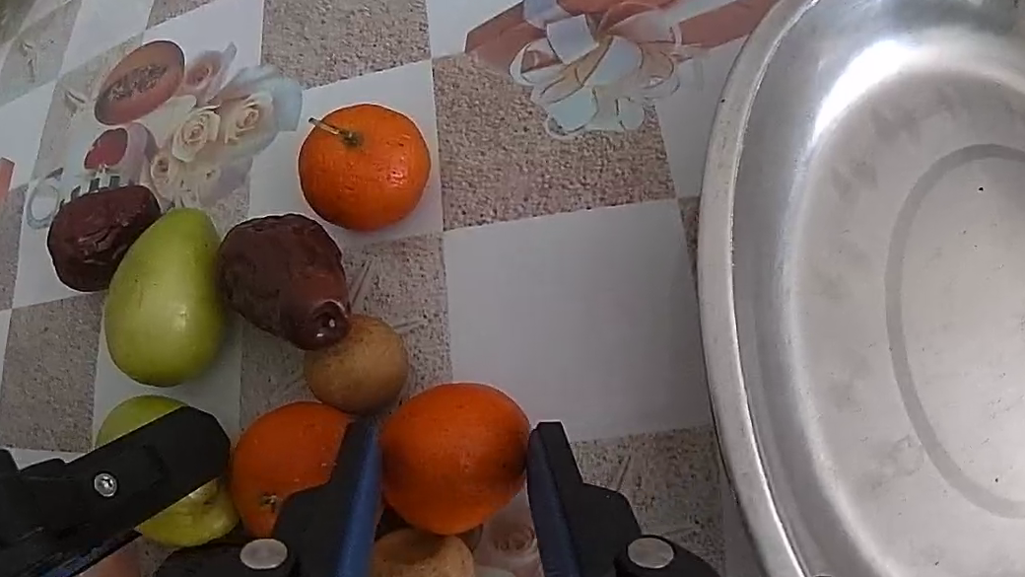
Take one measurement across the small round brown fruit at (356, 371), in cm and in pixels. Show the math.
Actual size ≈ 2.5 cm
Edges: (321, 401), (399, 337)
Apparent size = √((399 − 321)² + (401 − 337)²) = 101 px
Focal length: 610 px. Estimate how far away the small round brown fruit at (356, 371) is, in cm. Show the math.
Distance from the camera = focal length × actual size ÷ apparent size = 610 × 2.5 ÷ 101 = 15.1 cm
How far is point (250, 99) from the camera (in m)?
0.204
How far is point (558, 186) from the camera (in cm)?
16.5
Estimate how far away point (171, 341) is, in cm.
15.2
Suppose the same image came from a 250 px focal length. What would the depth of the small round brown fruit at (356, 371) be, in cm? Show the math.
Distance from the camera = focal length × actual size ÷ apparent size = 250 × 2.5 ÷ 101 = 6.2 cm
